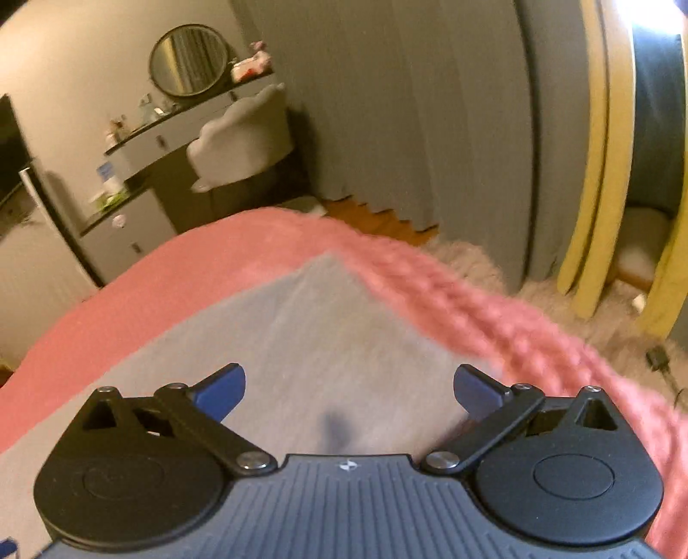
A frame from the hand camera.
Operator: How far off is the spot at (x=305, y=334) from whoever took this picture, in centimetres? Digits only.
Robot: 23.8
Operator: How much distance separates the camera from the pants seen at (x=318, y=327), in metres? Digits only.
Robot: 0.239
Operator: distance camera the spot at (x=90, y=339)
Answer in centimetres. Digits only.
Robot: 32.1
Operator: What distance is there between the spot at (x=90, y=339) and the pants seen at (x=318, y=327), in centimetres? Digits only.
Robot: 33.3
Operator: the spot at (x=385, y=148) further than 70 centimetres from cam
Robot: Yes
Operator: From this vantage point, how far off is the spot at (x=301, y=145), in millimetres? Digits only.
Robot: 1414
